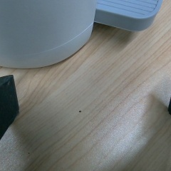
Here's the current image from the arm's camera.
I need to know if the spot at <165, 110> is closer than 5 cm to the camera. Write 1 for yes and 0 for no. 0
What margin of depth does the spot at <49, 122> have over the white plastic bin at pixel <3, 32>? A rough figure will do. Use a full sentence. Behind the white plastic bin at pixel <3, 32>, at a greater camera distance, sits the spot at <49, 122>, by 2 cm.
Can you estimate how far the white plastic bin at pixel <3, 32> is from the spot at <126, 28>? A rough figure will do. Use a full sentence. The direct distance between the spot at <126, 28> and the white plastic bin at pixel <3, 32> works out to 7 cm.
